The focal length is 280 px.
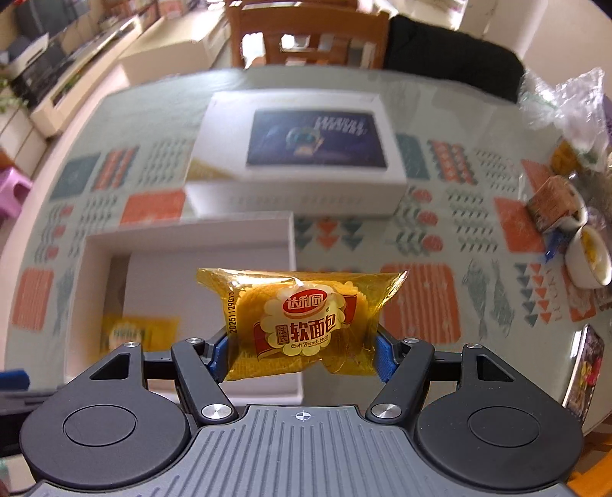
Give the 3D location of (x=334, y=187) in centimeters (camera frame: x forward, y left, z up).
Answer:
(30.2, -3.5, 8.0)

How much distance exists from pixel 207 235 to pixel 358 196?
0.570ft

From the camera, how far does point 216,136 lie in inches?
12.49

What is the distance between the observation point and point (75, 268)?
0.319m

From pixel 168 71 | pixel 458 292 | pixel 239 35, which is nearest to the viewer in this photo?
pixel 458 292

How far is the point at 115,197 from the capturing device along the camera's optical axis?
36.7 cm

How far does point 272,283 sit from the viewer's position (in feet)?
0.373

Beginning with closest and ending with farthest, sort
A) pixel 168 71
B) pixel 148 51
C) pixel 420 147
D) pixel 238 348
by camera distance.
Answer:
1. pixel 238 348
2. pixel 420 147
3. pixel 148 51
4. pixel 168 71

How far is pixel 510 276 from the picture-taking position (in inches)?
12.90

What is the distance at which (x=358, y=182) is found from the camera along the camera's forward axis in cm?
29.5

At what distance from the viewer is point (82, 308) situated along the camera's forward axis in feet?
0.818

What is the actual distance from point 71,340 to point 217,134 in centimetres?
29.5

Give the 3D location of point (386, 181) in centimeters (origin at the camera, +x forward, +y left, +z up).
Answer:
(29.4, -9.1, 8.7)

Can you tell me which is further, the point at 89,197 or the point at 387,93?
the point at 387,93

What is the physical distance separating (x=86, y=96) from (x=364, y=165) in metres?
2.809

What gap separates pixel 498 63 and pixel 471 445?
89.6cm

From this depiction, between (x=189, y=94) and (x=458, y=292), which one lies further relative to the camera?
(x=189, y=94)

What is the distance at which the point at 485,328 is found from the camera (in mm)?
300

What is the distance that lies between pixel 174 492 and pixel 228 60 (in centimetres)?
242.0

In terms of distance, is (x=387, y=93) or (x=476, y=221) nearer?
(x=476, y=221)

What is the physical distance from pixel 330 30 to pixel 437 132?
39.9cm

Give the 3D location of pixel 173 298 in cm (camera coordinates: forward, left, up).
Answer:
(30.0, 14.5, -4.1)

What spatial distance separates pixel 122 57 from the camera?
1.359 m
